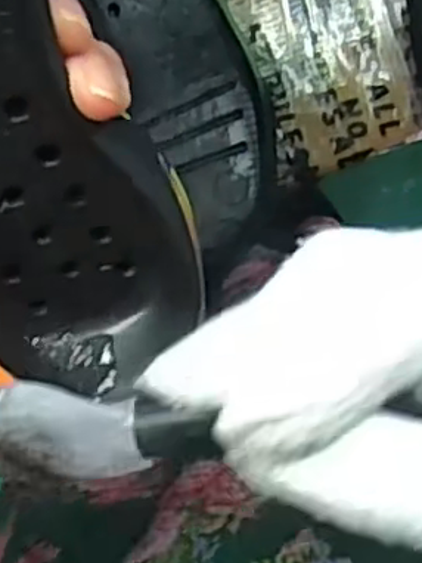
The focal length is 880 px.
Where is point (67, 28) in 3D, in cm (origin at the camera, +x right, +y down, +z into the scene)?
(-3.4, -5.9, 20.3)

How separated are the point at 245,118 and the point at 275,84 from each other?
5.9 centimetres

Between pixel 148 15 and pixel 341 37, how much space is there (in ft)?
0.412

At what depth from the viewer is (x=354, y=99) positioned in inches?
21.16

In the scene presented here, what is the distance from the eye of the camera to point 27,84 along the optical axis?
0.699 ft

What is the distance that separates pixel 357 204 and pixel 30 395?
1.141 m

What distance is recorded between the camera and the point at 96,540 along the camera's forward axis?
16.83 inches

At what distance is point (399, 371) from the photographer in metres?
0.189

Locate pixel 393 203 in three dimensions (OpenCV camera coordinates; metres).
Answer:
(0.267, -0.115, 1.295)

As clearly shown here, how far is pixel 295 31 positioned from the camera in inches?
21.17

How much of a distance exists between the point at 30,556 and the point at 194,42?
0.927 feet

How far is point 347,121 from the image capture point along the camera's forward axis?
0.540 meters

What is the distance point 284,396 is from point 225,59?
34.0 cm

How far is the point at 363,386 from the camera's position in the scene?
18.6cm

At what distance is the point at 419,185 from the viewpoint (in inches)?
50.10

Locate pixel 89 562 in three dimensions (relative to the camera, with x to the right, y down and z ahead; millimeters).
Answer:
(-55, 126, 414)

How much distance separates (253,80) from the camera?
0.491 metres

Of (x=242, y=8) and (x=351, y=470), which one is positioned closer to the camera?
(x=351, y=470)

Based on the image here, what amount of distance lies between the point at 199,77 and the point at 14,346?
271mm
